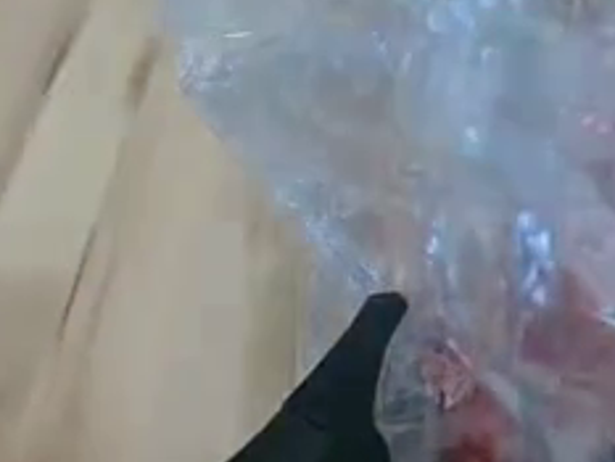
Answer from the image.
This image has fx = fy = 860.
5cm: is the spot at [394, 423] farther than that from the camera? Answer yes or no. Answer: yes
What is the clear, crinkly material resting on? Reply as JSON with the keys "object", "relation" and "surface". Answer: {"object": "clear crinkly material", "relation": "on", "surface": "light wood-look surface"}
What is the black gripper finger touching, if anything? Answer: Apparently the clear plastic wrapping
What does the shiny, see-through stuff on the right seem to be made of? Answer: It seems to be made of clear plastic.
